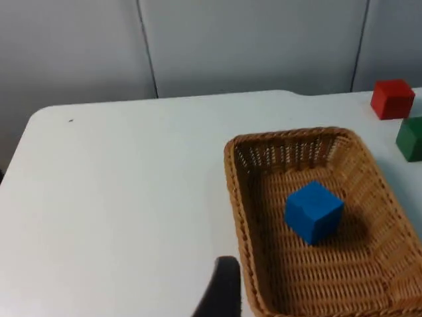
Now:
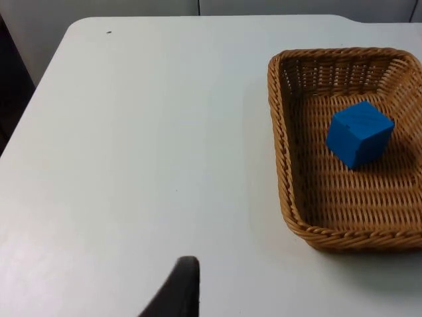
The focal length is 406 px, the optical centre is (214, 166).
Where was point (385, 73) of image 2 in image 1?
[331, 148]
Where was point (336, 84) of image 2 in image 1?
[288, 161]
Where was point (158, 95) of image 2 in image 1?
[123, 182]
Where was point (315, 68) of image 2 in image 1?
[267, 149]
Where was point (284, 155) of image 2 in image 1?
[245, 241]
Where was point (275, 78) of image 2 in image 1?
[230, 163]
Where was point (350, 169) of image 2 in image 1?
[309, 245]
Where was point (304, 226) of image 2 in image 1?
[270, 315]
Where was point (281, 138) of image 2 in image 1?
[242, 224]
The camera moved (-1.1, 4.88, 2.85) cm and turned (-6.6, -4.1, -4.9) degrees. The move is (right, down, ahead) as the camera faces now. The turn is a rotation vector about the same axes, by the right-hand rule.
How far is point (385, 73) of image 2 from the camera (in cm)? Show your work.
Same point in image 1: (331, 148)
Lens distortion: small
Corrected for the turn = (331, 148) rotated by (6.6, 4.1, 4.9) degrees = (368, 111)
Disparity in y = 111 - 73 = 38 px
Pixels from centre = 111 - 166 = -55 px
Depth = (focal length * move down - pixels from centre * move ahead) / disparity = (406 * 4.88 - (-55) * 2.85) / 38 = (1981.28 - (-156.75)) / 38 = 2138.03 / 38 = 56.3 cm
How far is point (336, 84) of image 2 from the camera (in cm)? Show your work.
Same point in image 1: (288, 161)
Lens distortion: small
Corrected for the turn = (288, 161) rotated by (6.6, 4.1, 4.9) degrees = (321, 121)
Disparity in y = 121 - 84 = 37 px
Pixels from centre = 121 - 166 = -45 px
Depth = (focal length * move down - pixels from centre * move ahead) / disparity = (406 * 4.88 - (-45) * 2.85) / 37 = (1981.28 - (-128.25)) / 37 = 2109.53 / 37 = 57.0 cm
